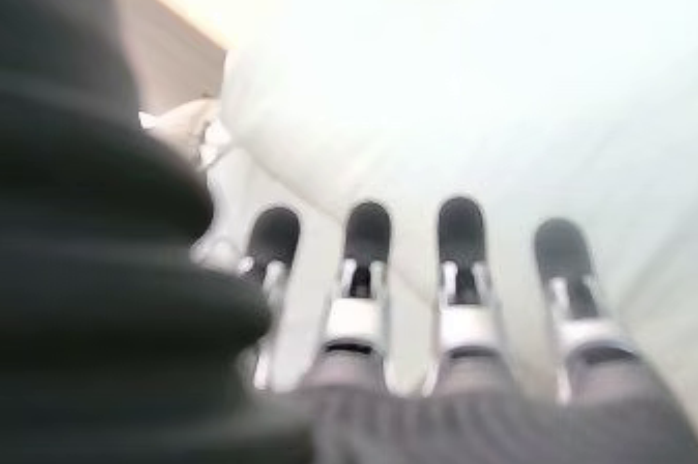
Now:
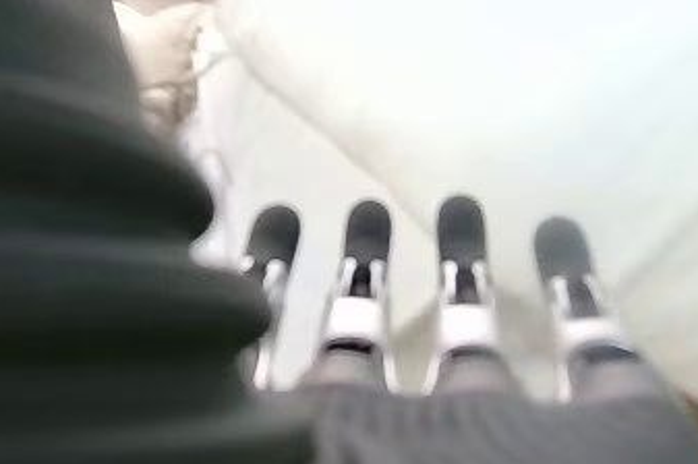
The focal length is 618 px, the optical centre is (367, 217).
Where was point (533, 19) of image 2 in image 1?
[499, 97]
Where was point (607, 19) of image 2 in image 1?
[562, 95]
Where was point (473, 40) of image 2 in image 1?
[449, 117]
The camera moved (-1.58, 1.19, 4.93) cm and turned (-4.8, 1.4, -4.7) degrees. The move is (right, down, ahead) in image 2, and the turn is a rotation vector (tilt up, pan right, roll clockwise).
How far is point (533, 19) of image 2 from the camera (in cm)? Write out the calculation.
Same point in image 1: (499, 97)
Lens distortion: small
With the camera's turn undone = (499, 97) rotated by (4.8, -1.4, 4.7) degrees = (497, 54)
Disparity in x = 497 - 533 = -36 px
Pixels from centre = 497 - 367 = 130 px
Depth = (focal length · move right - pixels from centre · move ahead) / disparity = (618 · (-1.58) - 130 · 4.93) / (-36) = (-976.44 - 640.9) / (-36) = -1617.34 / (-36) = 44.9 cm
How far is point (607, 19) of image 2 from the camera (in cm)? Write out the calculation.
Same point in image 1: (562, 95)
Lens distortion: small
With the camera's turn undone = (562, 95) rotated by (4.8, -1.4, 4.7) degrees = (561, 58)
Disparity in x = 561 - 607 = -46 px
Pixels from centre = 561 - 367 = 194 px
Depth = (focal length · move right - pixels from centre · move ahead) / disparity = (618 · (-1.58) - 194 · 4.93) / (-46) = (-976.44 - 956.42) / (-46) = -1932.86 / (-46) = 42.0 cm
